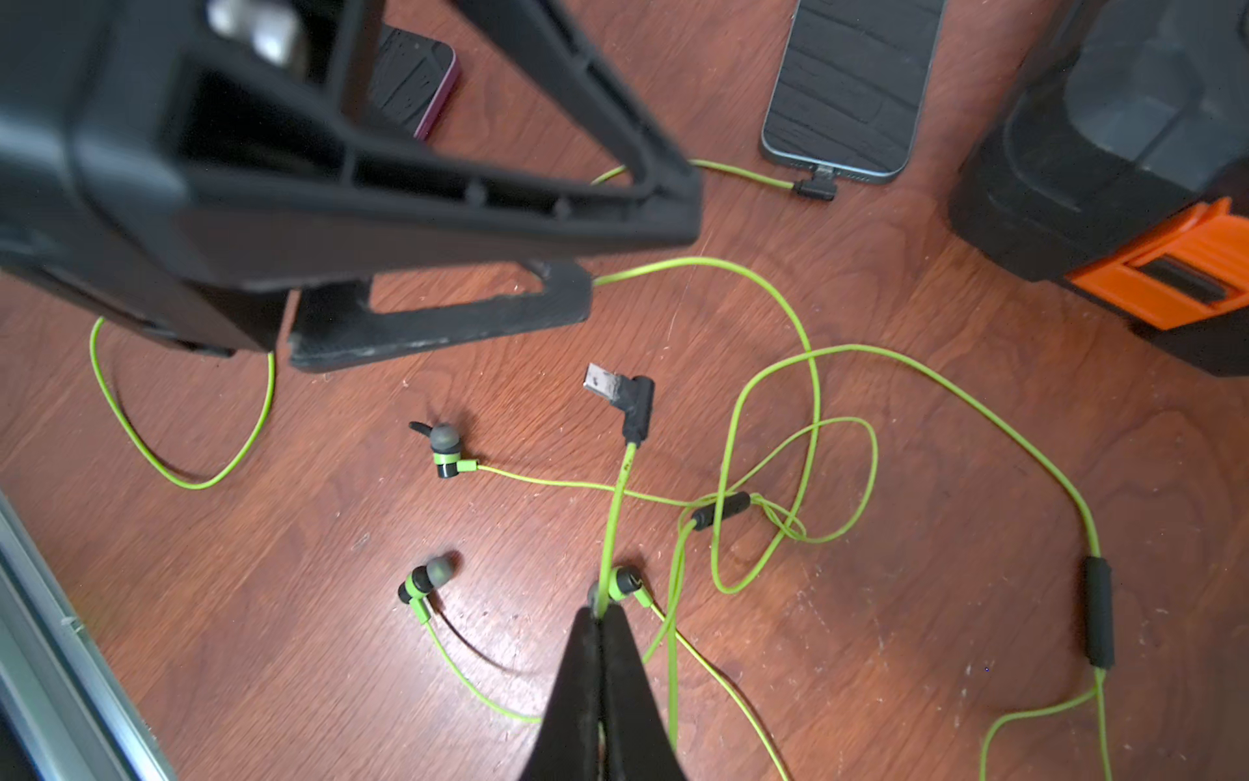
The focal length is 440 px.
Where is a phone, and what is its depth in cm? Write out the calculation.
Position in the image: (852, 79)
Endpoints: (782, 63), (923, 96)
Span in pixels = sqrt((923 - 782)^2 + (96 - 63)^2) = 145 px
Physical span: about 6.9 cm
Depth = focal length * physical span / span in pixels = 440 * 6.9 / 145 = 20.9 cm
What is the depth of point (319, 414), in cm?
22.2
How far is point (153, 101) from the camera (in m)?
0.051
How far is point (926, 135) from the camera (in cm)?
21.6
